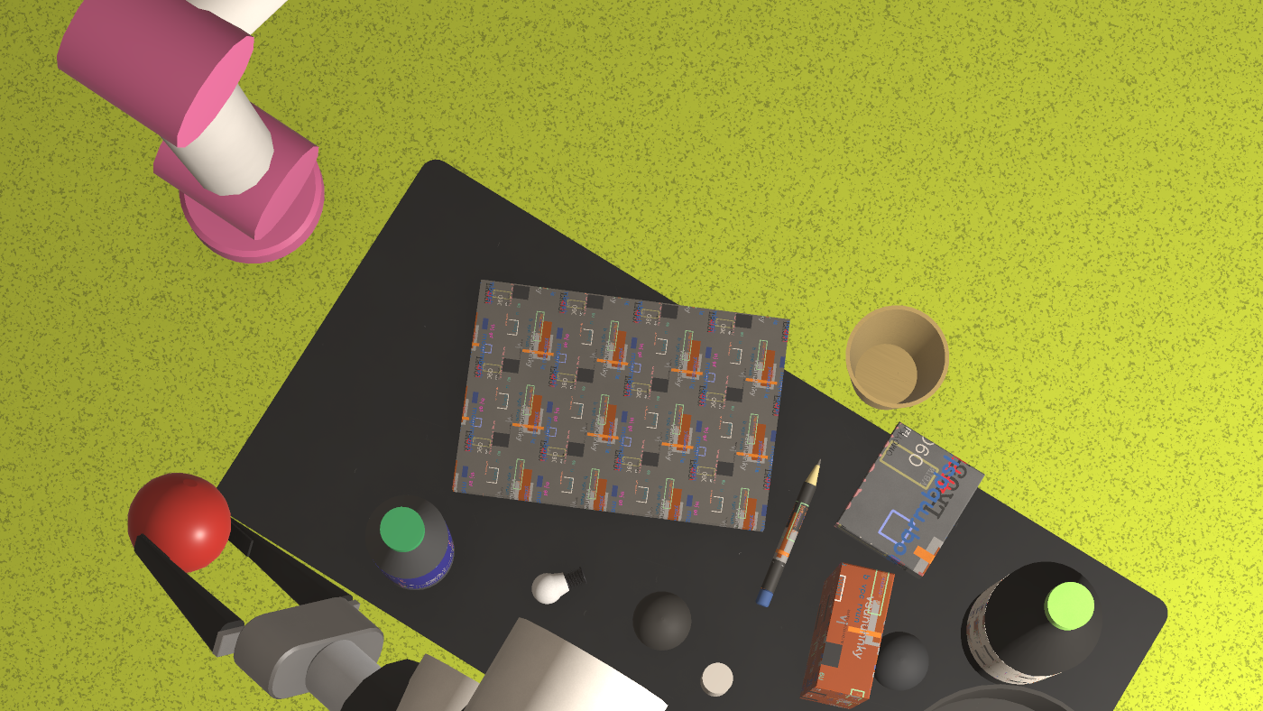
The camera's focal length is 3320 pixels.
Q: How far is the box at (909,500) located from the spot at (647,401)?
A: 0.21 metres.
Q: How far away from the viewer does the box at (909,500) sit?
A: 2.42 metres.
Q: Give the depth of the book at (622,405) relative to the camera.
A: 2.44 metres.
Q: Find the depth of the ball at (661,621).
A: 2.39 metres.
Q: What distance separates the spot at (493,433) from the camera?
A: 2.44 metres.
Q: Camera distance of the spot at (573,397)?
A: 2.44 metres.
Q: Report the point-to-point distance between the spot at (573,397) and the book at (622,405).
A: 0.04 metres.
